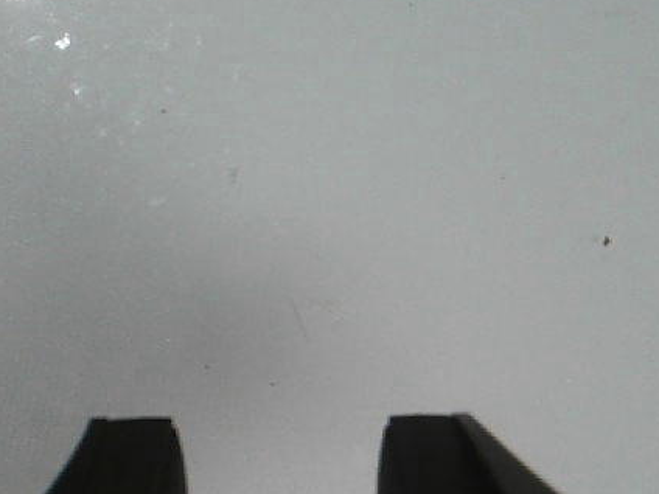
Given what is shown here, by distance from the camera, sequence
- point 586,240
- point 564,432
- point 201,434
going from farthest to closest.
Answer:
point 586,240 → point 564,432 → point 201,434

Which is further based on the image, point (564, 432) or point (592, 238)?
point (592, 238)

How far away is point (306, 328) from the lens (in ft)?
0.95

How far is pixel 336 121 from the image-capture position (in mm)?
312

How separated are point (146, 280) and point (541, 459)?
0.16 m

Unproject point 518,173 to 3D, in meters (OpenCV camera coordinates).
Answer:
(0.076, -0.030, 0.320)

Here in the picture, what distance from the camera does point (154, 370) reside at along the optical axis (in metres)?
0.28

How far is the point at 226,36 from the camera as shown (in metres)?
0.31

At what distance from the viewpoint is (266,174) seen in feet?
0.99

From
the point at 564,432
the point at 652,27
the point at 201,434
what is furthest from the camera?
the point at 652,27

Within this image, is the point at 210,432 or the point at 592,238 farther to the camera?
the point at 592,238

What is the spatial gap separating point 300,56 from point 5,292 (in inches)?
5.86

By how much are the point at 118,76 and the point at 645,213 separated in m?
0.22

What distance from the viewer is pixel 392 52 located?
32.3cm

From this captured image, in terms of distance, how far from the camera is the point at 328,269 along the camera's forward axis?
29.7 cm

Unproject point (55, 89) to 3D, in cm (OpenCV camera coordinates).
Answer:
(-10.7, -6.2, 29.4)

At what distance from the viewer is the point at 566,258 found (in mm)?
315

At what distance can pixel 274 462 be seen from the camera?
0.28m

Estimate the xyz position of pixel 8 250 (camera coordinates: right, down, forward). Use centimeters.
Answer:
(-11.9, 0.1, 27.7)

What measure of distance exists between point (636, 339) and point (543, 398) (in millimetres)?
46

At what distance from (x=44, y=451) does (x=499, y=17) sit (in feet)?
0.83

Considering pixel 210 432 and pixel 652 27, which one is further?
pixel 652 27

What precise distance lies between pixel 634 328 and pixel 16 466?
24.0 centimetres
